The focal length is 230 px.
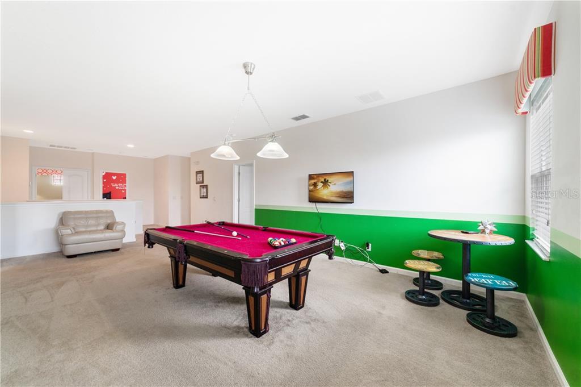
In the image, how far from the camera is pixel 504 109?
279cm

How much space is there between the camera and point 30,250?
4.48m

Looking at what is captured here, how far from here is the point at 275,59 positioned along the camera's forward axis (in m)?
2.49

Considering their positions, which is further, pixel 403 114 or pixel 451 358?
pixel 403 114

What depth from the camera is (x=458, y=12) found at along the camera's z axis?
185 cm

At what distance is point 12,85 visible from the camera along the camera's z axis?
301 cm

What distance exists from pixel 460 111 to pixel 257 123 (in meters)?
3.41

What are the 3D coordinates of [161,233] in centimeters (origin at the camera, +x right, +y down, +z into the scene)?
(-148, 46, 265)

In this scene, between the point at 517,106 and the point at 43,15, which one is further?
the point at 517,106

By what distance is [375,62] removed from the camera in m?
2.55

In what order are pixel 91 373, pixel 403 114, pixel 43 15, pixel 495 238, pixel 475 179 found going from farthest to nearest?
pixel 403 114
pixel 475 179
pixel 495 238
pixel 43 15
pixel 91 373

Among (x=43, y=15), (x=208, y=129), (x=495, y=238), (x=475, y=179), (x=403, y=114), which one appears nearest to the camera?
(x=43, y=15)

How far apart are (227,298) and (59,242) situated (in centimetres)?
403

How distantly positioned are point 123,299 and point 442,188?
168 inches

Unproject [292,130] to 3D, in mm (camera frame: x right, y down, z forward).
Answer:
(43, -1355, 4980)

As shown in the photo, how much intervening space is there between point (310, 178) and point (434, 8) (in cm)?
311

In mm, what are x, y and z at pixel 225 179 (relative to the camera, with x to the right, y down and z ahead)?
(-1812, -396, 6398)

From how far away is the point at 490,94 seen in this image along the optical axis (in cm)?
288

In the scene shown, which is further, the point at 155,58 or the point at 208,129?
the point at 208,129

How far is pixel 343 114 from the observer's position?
419 centimetres

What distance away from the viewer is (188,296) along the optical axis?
2.72 metres

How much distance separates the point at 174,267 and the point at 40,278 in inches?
81.6

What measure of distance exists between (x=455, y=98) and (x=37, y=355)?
504 cm
